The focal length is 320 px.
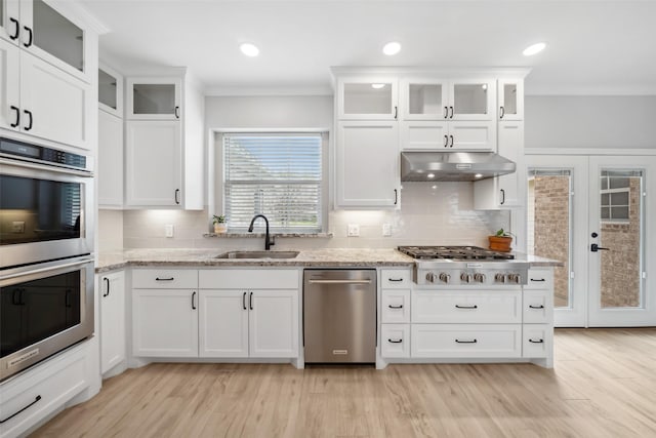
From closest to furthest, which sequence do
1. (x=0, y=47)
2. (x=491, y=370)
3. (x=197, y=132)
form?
(x=0, y=47)
(x=491, y=370)
(x=197, y=132)

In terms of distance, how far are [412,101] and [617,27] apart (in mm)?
1484

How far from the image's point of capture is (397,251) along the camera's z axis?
3.15m

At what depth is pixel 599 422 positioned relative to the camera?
1.95 meters

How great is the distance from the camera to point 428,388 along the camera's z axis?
2.30m

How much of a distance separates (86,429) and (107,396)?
338 mm

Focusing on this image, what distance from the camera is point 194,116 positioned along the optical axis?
3131 millimetres

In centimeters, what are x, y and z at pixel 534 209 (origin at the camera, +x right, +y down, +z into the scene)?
(222, -10, 347)

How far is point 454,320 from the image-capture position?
2.59 metres

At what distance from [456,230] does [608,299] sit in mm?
1893

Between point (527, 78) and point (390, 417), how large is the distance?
327 centimetres

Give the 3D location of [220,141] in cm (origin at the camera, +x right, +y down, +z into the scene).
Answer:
(-116, -84, 349)

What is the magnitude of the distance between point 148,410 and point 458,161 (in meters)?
2.91

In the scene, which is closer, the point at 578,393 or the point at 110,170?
the point at 578,393

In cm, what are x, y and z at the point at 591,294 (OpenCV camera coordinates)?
(285, 82, 348)

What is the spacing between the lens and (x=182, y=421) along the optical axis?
1951 millimetres

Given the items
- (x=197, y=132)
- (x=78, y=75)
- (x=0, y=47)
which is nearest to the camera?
(x=0, y=47)

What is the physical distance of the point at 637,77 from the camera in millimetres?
3201

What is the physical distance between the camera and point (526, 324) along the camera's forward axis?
260 centimetres

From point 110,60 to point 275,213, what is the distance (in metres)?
1.98

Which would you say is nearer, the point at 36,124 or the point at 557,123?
the point at 36,124

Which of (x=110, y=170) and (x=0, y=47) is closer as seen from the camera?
(x=0, y=47)

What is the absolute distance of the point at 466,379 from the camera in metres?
2.43
